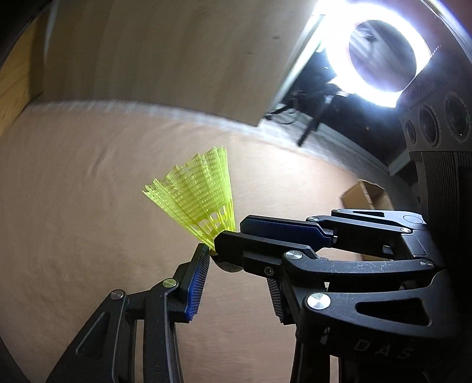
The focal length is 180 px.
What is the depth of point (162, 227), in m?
0.19
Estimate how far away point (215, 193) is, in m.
0.12
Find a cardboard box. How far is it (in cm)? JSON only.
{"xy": [366, 197], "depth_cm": 30.0}
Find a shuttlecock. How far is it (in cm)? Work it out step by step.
Location: (198, 200)
Endpoints: (177, 222), (227, 165)
Apparent size = √((227 - 177)² + (222 - 165)²) = 76 px
Real size ≈ 5.2 cm
Depth = focal length · real size / apparent size = 180 · 5.2 / 76 = 12.3 cm
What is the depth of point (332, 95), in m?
0.36
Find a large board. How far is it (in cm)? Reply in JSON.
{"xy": [165, 53], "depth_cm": 23.1}
